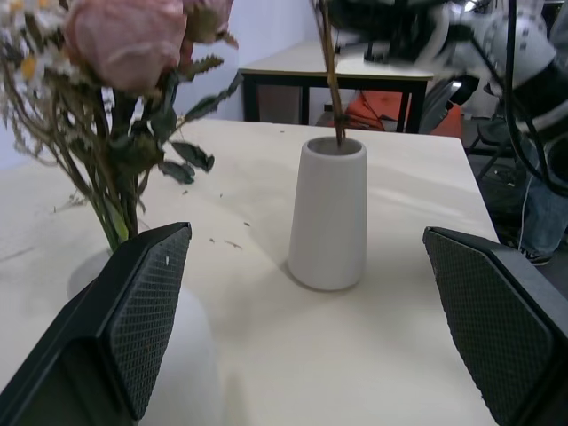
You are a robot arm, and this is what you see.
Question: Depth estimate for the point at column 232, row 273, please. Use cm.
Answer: 38.3cm

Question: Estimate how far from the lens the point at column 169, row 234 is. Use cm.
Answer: 8.7cm

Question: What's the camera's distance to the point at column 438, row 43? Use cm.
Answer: 30.1cm

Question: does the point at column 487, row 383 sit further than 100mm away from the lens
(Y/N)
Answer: N

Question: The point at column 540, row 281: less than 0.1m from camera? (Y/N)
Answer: Y

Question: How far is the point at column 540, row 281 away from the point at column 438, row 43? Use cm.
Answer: 29.8cm

